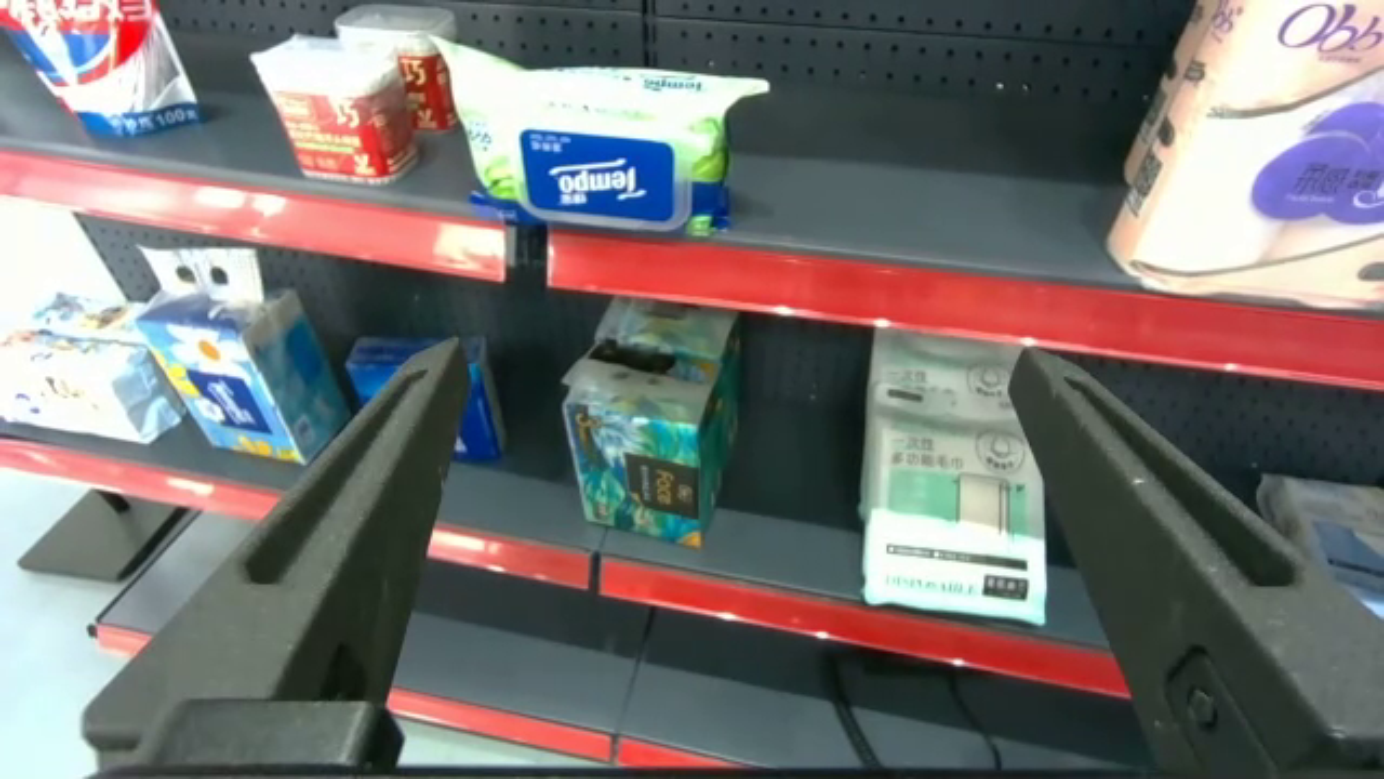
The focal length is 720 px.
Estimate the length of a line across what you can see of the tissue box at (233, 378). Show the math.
True size ≈ 15.6 cm
Edges: (188, 406), (312, 332)
Size in pixels = √((312 − 188)² + (406 − 332)²) = 144 px
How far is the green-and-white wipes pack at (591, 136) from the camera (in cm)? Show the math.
True size ≈ 9.2 cm
Edges: (581, 223), (600, 68)
Size in pixels = √((600 − 581)² + (223 − 68)²) = 156 px
Distance from the camera = focal length × true size ÷ size in pixels = 720 × 9.2 ÷ 156 = 42.5 cm
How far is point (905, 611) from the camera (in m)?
0.696
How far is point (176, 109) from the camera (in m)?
0.571
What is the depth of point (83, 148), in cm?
54.5
